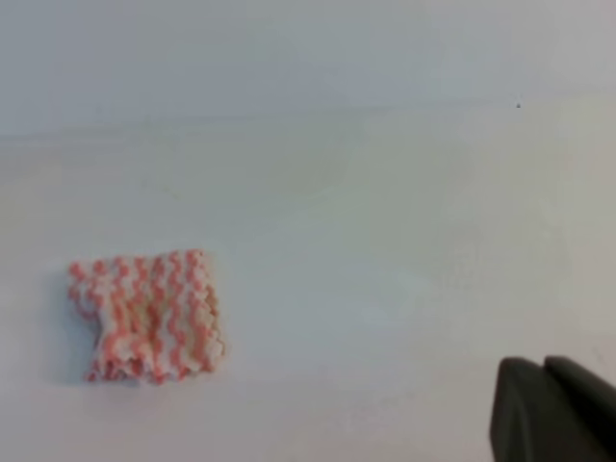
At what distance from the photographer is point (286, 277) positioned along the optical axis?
39.4 cm

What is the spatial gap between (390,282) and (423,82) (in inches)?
10.31

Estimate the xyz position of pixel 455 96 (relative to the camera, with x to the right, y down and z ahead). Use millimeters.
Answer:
(156, -149, 579)

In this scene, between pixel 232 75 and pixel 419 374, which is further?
pixel 232 75

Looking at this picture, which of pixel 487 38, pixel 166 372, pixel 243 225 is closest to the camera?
pixel 166 372

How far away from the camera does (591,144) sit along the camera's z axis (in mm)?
522

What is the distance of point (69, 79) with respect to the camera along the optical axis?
53.9 cm

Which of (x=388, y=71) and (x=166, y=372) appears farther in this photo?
(x=388, y=71)

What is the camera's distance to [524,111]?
57.1cm

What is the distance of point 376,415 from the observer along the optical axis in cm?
30.9

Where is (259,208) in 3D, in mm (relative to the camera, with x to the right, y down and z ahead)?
(-30, -31, 458)

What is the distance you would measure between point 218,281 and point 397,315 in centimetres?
11.9

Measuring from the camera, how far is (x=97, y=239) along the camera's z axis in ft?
1.414

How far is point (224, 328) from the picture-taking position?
358mm

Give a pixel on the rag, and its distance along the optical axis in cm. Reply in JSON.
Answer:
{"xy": [147, 316], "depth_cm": 35.4}

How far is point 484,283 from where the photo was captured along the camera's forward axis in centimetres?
38.6

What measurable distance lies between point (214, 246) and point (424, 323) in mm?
159

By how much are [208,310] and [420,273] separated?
14.4cm
